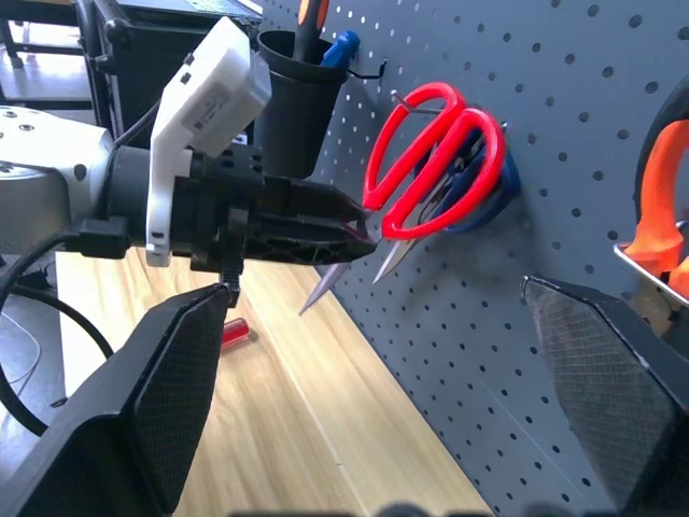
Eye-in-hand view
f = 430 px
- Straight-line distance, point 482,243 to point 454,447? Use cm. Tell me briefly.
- Straight line: 19.0 cm.
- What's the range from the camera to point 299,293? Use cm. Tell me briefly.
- Somewhere near 51.2 cm.
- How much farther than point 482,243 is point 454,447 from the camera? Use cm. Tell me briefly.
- 7.1 cm.
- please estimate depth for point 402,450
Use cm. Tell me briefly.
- Roughly 37.1 cm.
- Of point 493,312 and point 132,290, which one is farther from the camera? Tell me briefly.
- Point 132,290 is the more distant one.
